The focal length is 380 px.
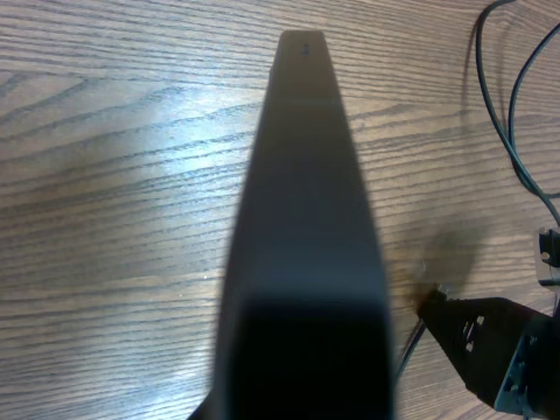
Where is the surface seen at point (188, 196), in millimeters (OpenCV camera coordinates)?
(-59, -9, 244)

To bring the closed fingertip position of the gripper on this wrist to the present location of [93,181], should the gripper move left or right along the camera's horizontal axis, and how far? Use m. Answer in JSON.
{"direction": "left", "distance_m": 0.107}

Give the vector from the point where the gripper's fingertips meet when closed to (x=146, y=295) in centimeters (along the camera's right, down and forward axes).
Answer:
(-8.2, 2.0, 14.3)

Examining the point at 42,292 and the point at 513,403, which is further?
the point at 513,403

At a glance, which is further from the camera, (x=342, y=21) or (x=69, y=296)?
(x=342, y=21)

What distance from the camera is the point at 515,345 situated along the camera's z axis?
233mm

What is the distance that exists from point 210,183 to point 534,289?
365 mm

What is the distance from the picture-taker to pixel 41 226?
0.211m

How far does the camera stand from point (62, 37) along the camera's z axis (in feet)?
0.680

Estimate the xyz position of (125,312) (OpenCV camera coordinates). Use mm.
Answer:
(-96, 64, 233)

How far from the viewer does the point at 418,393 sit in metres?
0.345

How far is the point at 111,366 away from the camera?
23.3 cm

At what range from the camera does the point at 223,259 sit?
258 mm

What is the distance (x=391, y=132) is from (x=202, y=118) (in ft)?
0.502

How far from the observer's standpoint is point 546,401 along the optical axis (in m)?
0.228

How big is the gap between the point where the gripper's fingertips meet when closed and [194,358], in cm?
18.1

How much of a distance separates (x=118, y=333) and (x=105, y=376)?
0.028 meters

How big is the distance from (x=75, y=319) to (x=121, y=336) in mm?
30

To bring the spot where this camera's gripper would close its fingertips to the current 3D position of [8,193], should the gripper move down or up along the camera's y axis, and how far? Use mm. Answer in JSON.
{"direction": "up", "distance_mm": 43}

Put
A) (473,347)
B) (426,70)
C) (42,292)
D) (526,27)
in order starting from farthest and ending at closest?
(526,27) > (426,70) > (473,347) > (42,292)

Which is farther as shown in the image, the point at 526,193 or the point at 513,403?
the point at 526,193

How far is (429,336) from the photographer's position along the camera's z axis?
1.130ft

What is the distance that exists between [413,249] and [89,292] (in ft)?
0.823

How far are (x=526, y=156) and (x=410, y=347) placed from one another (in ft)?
0.724

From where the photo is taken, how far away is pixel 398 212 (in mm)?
316

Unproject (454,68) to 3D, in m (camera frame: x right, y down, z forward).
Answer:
(0.150, -0.122, 0.328)

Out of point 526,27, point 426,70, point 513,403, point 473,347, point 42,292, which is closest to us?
point 42,292
